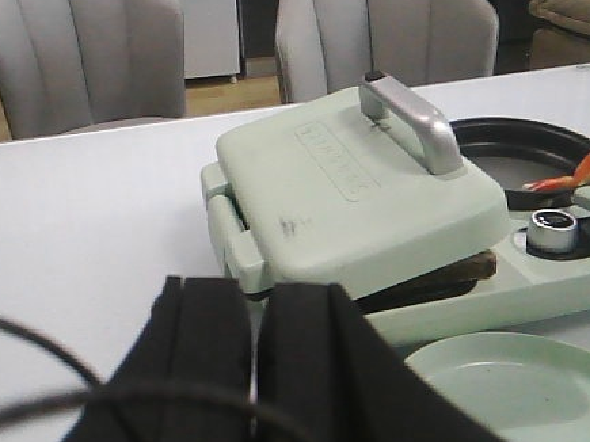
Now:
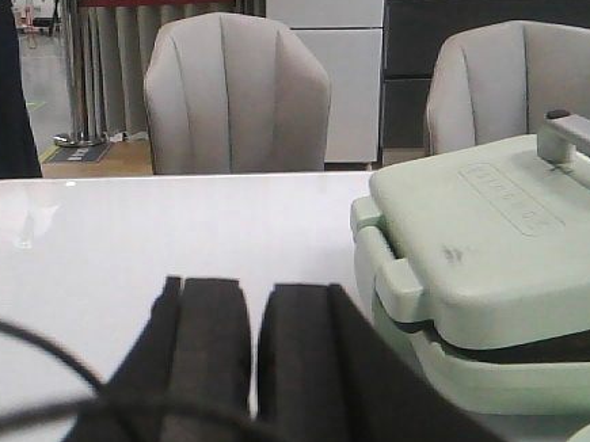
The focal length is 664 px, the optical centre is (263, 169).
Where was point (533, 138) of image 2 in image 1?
[357, 93]
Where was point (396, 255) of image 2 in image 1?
[244, 224]
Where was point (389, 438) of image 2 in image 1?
on the gripper
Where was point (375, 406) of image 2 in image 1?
on the gripper
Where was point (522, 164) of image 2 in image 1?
[348, 121]
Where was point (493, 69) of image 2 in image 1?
out of view
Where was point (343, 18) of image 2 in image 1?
out of view
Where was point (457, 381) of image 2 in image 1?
hidden
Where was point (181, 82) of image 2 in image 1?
[22, 19]
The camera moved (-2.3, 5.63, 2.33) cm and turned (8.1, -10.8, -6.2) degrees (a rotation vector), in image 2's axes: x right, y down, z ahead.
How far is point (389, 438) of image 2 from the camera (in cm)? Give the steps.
Same point in image 1: it moves with the camera, so can't triangulate
Estimated depth ≈ 7.0 cm
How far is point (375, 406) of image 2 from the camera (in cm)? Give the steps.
Same point in image 1: it moves with the camera, so can't triangulate
Estimated depth ≈ 7.7 cm
